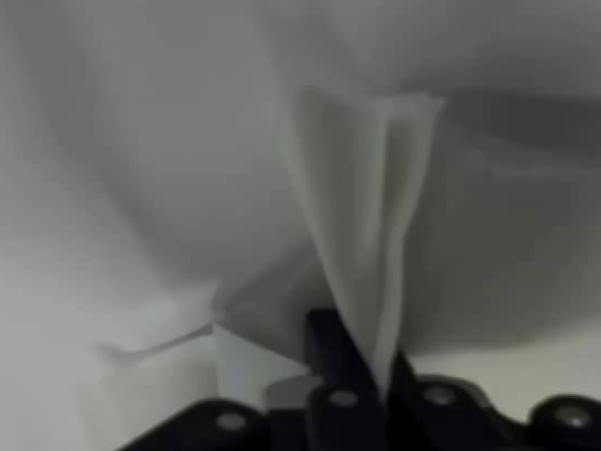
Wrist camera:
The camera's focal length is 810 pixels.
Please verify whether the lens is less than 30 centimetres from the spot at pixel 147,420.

Yes.

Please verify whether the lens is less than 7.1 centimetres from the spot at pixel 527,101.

No.

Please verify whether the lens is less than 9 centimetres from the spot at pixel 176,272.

No.

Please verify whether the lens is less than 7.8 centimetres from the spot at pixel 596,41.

No.

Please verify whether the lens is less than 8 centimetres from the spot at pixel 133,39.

No.

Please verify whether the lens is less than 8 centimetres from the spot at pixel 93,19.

No.

